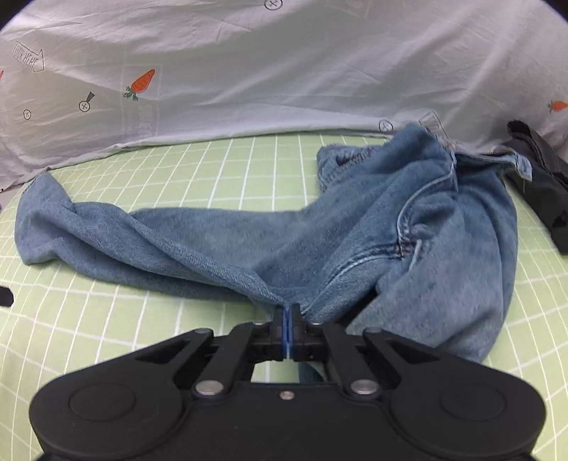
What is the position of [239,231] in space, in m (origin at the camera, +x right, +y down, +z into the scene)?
(-0.049, -0.015, 0.257)

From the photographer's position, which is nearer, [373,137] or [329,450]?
[329,450]

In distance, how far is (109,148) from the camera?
1.285 ft

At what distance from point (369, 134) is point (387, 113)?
0.052 metres

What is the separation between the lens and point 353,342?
8.2 cm

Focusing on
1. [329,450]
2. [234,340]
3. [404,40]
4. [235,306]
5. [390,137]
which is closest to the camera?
[329,450]

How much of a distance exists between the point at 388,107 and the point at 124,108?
450 millimetres

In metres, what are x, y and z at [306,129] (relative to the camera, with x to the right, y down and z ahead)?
(0.029, -0.194, 0.408)

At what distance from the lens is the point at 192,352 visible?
0.070 metres

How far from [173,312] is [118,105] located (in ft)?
1.236

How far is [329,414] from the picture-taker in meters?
0.047

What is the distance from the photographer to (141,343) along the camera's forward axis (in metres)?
0.190

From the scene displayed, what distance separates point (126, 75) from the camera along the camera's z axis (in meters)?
0.300

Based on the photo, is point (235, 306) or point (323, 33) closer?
point (235, 306)

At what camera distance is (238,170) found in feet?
1.182

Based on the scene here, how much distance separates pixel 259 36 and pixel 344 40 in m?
0.128

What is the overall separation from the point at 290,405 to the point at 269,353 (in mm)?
43

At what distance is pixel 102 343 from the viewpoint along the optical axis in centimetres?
18.6

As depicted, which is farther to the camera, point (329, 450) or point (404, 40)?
point (404, 40)

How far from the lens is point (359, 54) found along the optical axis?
31.9 cm

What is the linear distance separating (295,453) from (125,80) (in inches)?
19.31

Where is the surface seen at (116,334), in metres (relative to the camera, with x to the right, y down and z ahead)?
(-0.158, 0.081, 0.193)

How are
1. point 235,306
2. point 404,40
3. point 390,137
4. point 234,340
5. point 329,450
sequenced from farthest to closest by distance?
point 390,137, point 404,40, point 235,306, point 234,340, point 329,450
